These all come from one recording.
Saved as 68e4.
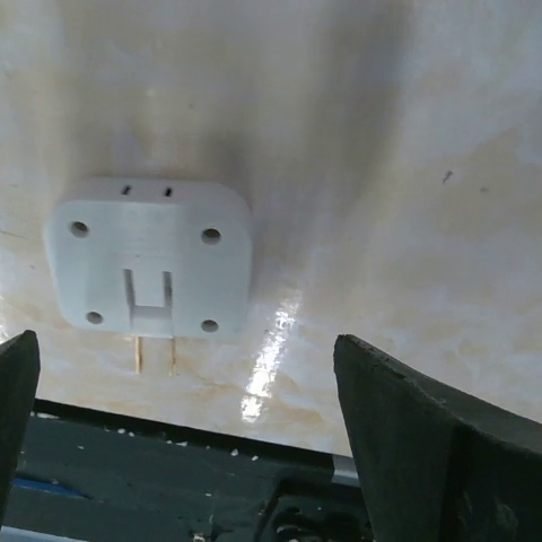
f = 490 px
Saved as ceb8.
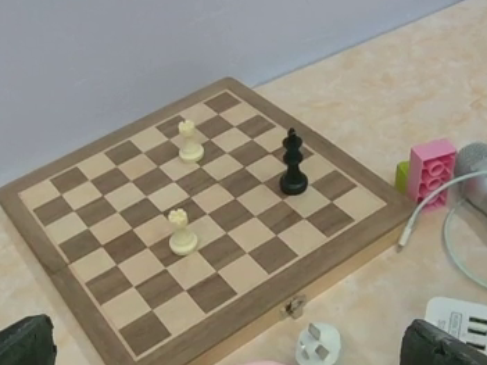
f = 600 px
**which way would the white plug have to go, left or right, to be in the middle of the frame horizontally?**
left

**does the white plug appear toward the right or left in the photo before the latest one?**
left

